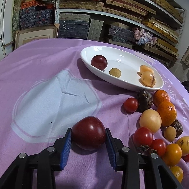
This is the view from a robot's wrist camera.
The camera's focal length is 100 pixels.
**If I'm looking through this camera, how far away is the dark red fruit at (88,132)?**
9.6 cm

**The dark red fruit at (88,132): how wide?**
3.8 cm

